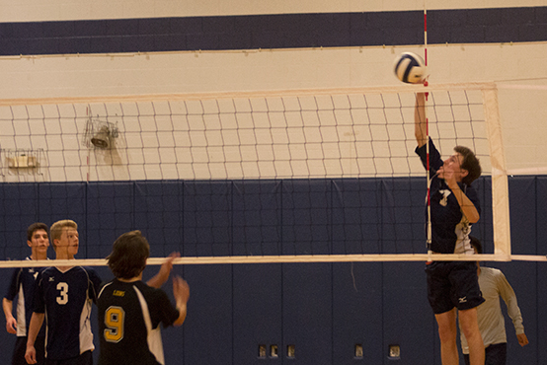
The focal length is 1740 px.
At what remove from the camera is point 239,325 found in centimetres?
2062

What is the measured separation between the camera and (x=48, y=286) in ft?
46.2

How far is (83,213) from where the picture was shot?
2106cm

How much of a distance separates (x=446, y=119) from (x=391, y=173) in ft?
3.59

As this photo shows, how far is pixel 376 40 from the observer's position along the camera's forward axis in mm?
21115

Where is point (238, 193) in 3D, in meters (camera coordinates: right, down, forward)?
(-0.42, 0.14, 20.85)

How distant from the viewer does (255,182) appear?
20.8 meters

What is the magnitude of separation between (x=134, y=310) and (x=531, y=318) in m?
11.6

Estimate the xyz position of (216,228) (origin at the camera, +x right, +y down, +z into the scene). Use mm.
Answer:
(-680, 550, 20853)

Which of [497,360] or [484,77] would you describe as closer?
[497,360]

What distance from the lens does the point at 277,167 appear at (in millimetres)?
21116

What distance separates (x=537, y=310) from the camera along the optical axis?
64.7 feet

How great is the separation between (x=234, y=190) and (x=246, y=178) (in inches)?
13.1

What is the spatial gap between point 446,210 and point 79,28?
10.6 metres

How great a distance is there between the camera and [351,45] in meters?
21.2

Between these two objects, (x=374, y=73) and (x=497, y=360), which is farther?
(x=374, y=73)

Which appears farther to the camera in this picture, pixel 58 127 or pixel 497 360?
pixel 58 127

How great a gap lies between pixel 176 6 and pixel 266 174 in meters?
2.46

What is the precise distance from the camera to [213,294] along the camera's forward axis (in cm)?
2064

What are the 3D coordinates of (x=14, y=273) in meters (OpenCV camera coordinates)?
(-2.43, 0.86, 16.40)

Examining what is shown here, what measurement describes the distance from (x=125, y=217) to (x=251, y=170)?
1.62 meters
